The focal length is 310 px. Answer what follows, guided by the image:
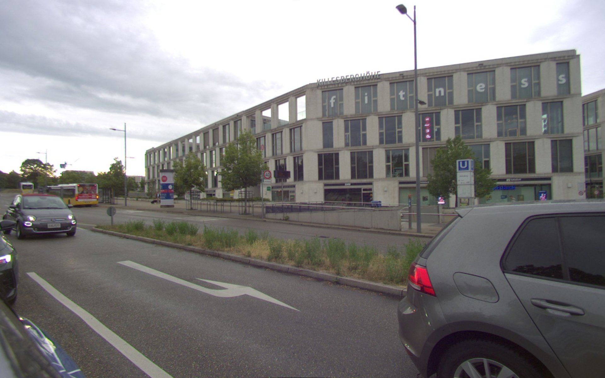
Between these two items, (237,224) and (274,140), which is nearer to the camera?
(237,224)

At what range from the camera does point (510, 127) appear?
4243 cm

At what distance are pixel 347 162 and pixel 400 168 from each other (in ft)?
20.8

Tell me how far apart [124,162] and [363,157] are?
29854 millimetres

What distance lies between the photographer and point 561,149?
32932 mm

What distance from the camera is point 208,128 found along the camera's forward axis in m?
63.6

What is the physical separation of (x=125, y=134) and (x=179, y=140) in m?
36.6

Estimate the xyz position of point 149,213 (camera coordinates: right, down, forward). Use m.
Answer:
(-14.24, 2.41, 30.09)

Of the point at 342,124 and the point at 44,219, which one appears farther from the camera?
the point at 342,124

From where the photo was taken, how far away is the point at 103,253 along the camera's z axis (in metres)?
8.05

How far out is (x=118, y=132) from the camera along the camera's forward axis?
39.1 m

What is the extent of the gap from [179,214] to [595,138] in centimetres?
6689

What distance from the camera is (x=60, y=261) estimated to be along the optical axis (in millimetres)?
7019

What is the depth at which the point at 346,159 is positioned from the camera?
1544 inches

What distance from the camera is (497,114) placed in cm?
3438

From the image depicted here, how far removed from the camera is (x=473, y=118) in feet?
116

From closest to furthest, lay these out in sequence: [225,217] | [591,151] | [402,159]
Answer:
1. [225,217]
2. [402,159]
3. [591,151]

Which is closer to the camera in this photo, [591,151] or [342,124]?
[342,124]

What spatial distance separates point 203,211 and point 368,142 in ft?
69.6

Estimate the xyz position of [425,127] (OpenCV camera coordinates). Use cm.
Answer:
(1503, -692, 3695)

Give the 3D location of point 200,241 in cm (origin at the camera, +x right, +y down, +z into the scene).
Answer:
(-290, 155, 933)

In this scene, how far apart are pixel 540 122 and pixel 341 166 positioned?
2151cm

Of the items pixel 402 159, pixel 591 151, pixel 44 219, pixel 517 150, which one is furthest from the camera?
pixel 591 151
